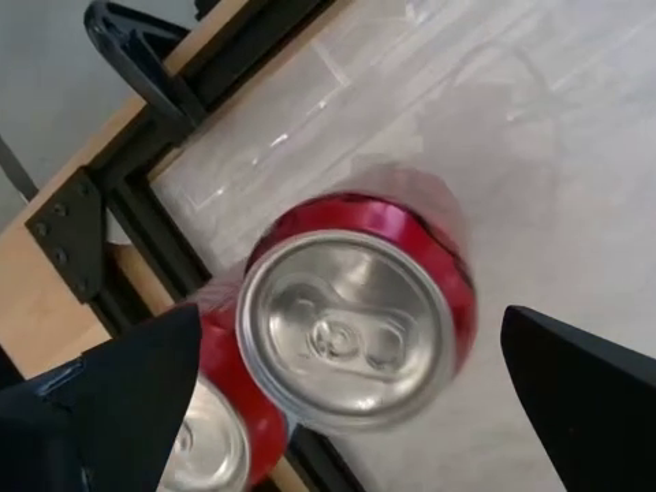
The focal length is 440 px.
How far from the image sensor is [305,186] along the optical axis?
229 mm

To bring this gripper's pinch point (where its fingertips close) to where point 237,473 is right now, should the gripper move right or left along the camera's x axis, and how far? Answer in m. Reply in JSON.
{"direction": "left", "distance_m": 0.030}

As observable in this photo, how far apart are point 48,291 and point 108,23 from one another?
170 millimetres

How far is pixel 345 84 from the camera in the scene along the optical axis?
0.697 feet

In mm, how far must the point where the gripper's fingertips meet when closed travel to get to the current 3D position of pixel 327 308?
10

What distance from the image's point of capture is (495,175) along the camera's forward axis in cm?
20.7

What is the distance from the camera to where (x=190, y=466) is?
0.433 feet

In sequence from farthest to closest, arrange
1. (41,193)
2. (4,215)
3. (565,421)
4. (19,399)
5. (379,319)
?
(4,215) > (41,193) > (379,319) > (565,421) > (19,399)

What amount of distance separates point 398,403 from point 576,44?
0.541 ft

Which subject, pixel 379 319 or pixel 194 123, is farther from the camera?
pixel 194 123

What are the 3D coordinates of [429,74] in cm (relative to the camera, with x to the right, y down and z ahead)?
(4.5, -7.7, 20.3)

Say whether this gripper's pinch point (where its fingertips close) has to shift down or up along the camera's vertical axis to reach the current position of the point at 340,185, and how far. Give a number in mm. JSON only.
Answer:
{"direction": "up", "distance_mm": 50}

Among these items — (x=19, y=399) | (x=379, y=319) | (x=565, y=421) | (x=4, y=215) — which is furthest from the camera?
(x=4, y=215)

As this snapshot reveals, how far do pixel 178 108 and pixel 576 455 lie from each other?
0.205 metres

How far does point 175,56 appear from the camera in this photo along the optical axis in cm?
21.6

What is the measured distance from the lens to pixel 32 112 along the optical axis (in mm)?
1251

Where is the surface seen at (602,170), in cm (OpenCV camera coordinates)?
(11.7, -3.2, 19.7)

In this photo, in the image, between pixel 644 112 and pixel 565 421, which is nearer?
pixel 565 421

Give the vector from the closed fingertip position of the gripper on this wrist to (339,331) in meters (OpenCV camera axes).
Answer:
(0.000, 0.002, 0.008)

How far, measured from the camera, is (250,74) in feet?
0.720

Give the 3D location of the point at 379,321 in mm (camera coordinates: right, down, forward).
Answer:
(13, 20, 115)

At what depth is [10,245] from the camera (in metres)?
0.273

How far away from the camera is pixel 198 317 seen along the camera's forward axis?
10.3cm

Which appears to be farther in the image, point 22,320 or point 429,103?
point 22,320

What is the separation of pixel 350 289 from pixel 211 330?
0.173 ft
